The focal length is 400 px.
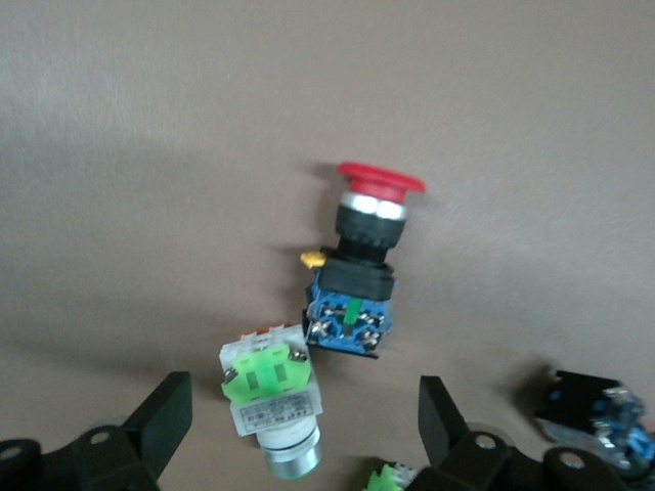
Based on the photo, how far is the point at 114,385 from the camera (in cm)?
18.2

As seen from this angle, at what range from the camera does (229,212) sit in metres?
0.18

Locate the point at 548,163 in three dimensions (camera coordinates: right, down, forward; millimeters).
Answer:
(108, -43, 196)

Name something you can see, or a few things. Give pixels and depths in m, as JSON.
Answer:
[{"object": "whitish button", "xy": [269, 394], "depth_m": 0.163}]

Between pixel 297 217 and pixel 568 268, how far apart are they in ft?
0.47

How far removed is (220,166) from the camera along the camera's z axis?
0.18 meters

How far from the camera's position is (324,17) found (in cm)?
17.4

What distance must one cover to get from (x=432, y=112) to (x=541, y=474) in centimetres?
14.9

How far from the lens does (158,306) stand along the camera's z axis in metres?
0.18

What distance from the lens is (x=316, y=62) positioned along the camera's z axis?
0.577ft

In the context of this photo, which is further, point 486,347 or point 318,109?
point 486,347

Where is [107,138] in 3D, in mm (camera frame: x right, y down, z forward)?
(-96, -48, 169)

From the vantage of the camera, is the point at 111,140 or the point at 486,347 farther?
the point at 486,347

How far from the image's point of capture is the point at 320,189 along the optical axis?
0.18 meters

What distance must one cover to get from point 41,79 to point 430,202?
17.6cm

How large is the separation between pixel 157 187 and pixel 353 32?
0.11 m

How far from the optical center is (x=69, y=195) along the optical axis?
0.557 feet
